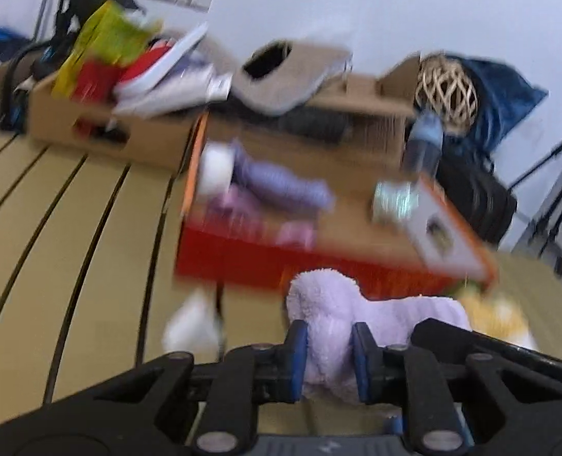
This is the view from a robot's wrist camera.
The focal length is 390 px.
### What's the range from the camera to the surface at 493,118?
84.9 centimetres

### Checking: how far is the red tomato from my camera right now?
not in view

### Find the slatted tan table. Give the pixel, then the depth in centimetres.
50,227, 31.7 centimetres

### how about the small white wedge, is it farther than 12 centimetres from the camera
yes

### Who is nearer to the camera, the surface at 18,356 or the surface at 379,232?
the surface at 18,356

